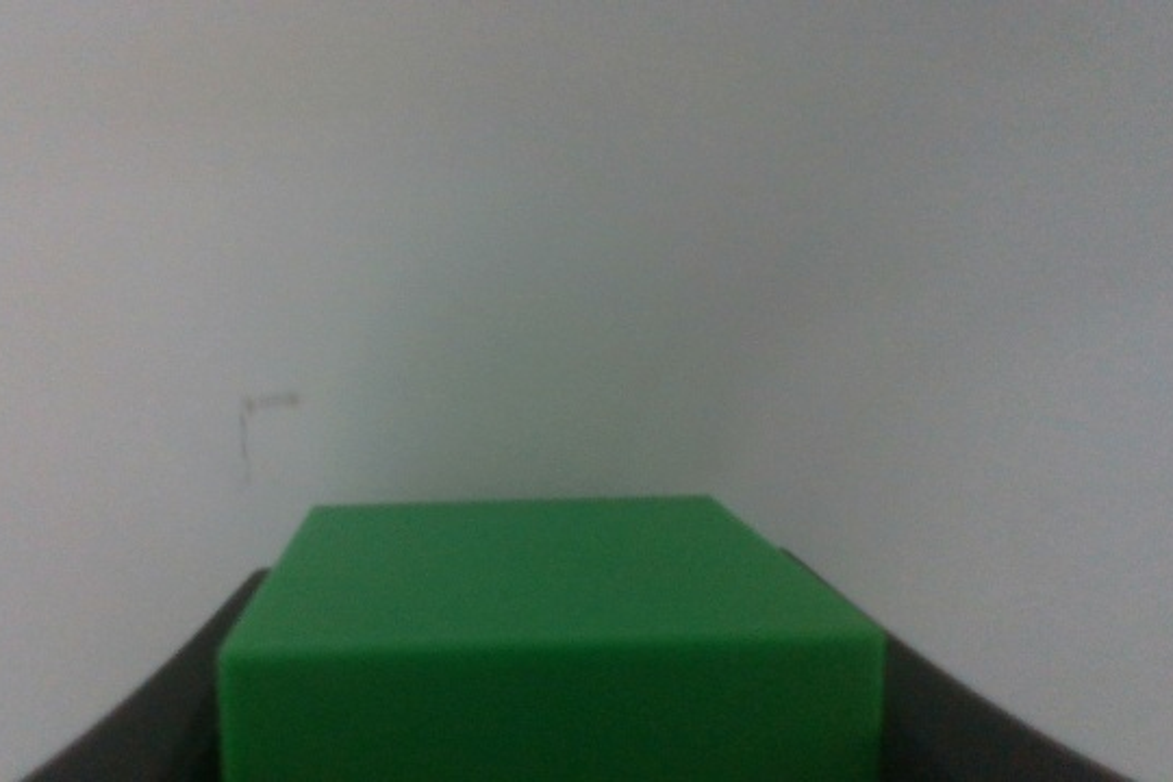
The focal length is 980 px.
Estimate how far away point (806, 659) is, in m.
0.090
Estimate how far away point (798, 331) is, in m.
0.147
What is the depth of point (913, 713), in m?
0.081
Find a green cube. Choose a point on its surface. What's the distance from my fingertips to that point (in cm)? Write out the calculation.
Where the fingertips would meet: at (539, 632), depth ≈ 11.9 cm
Green cube: at (572, 639), depth ≈ 8.7 cm
Forward = object depth - fingertip depth = 8.7 - 11.9 = -3.2 cm
Right of the fingertips ≈ 0.2 cm
Down from the fingertips ≈ -0.7 cm
Distance = sqrt(forward^2 + right^2 + down^2) = sqrt((-3.2)^2 + 0.2^2 + (-0.7)^2) = 3.3 cm
